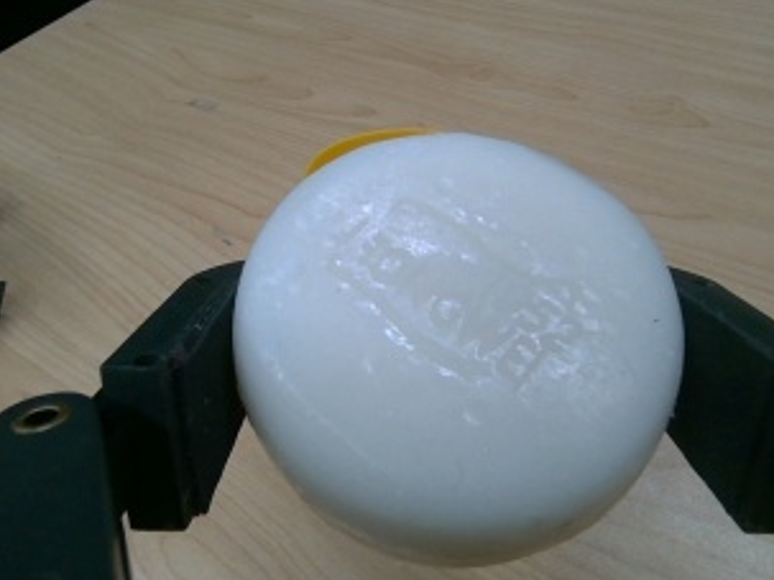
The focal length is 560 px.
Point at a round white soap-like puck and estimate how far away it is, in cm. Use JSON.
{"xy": [461, 335], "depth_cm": 7.2}
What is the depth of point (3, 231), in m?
0.307
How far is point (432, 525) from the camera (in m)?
0.067
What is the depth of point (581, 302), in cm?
7.5
